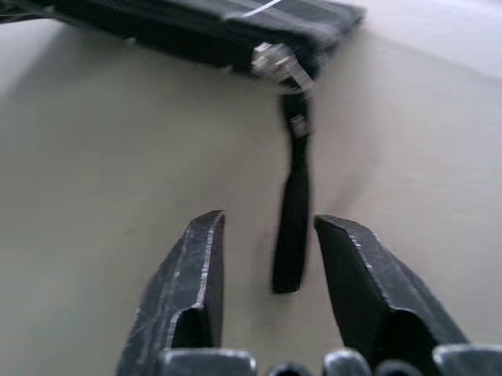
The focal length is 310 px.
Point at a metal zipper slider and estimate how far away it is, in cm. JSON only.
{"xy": [276, 63], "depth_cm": 9.2}
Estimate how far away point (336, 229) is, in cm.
8.3
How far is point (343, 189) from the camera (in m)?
0.120
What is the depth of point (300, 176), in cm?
11.5
